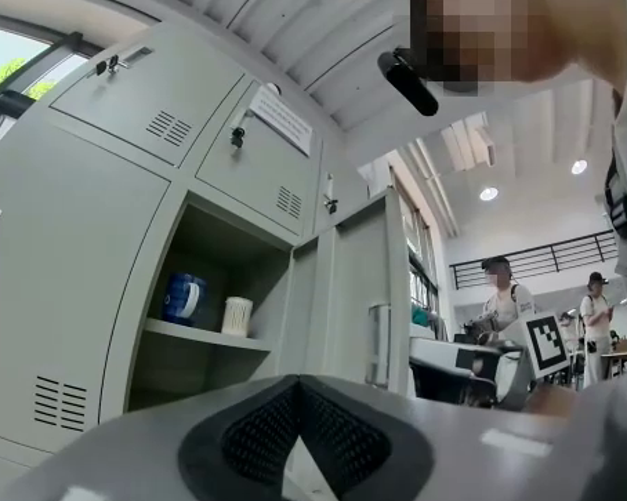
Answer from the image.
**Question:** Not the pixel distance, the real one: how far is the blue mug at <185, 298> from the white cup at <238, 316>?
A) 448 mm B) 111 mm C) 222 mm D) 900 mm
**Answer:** B

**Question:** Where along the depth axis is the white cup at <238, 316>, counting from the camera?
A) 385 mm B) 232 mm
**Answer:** A

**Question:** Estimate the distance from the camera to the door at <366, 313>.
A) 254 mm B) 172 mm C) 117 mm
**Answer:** A

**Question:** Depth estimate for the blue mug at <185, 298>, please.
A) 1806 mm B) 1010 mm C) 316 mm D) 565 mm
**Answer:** C

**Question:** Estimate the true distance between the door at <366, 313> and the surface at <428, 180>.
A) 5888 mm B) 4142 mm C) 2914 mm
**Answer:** A

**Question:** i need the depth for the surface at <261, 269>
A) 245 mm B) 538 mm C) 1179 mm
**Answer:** B

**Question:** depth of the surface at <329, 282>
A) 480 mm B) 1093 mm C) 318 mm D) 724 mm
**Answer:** C

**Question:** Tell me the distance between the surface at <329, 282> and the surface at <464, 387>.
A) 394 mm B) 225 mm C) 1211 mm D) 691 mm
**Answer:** B

